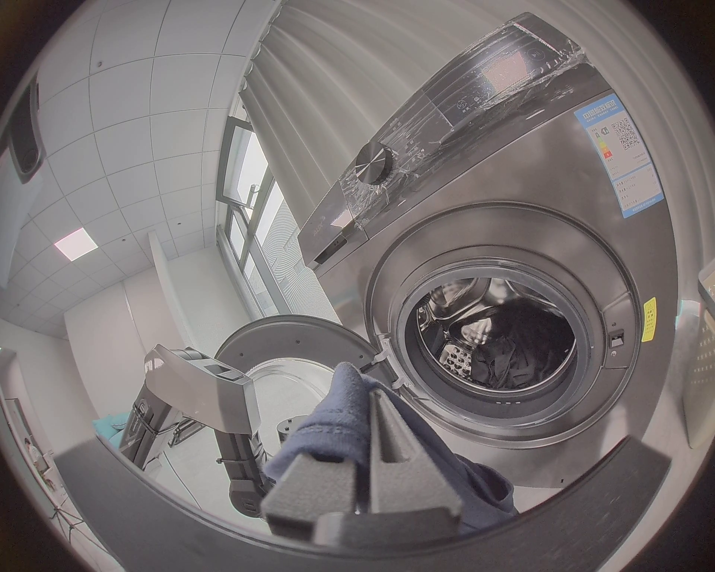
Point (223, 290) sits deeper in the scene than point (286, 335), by 2896 millimeters.
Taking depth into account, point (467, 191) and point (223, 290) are 4102 millimeters apart.
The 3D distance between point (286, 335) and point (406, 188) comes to 335 millimeters.
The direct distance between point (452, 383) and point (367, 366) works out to 203 millimeters.
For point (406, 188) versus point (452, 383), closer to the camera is point (406, 188).
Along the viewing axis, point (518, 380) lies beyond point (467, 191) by 126 millimeters.
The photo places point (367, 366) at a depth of 383 millimeters.
